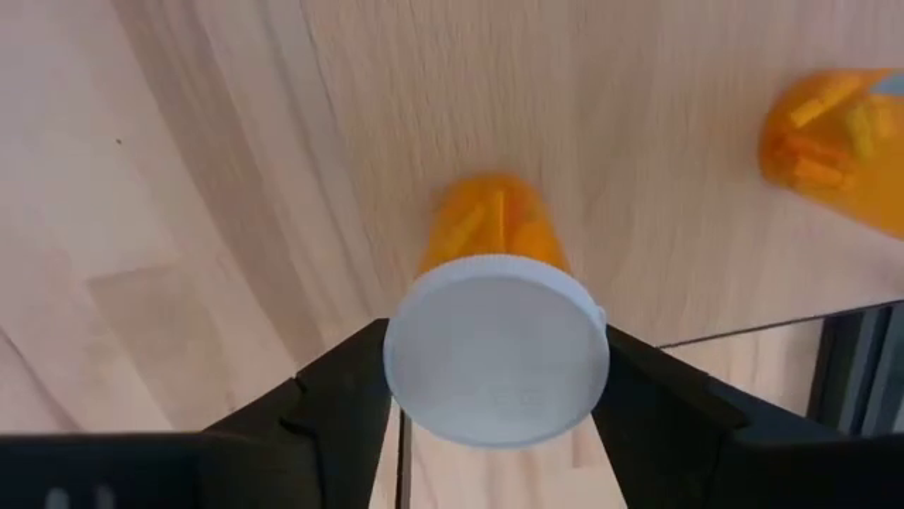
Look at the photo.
Q: The white cap at (497, 347) — how wide is it in reality? Answer in cm. Reply in plain English.
A: Maybe 4.2 cm.
Q: Give me the depth of the white cap at (497, 347). Answer in cm. Reply in plain English.
A: 8.8 cm.
